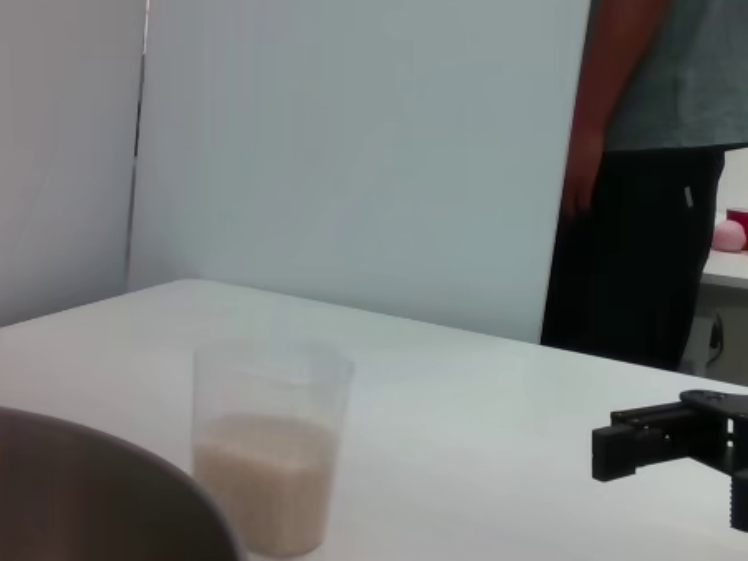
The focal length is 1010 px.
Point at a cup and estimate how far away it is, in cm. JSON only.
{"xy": [269, 399], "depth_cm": 39.2}
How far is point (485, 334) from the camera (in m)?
0.859
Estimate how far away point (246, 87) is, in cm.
89.7
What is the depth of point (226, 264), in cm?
93.1
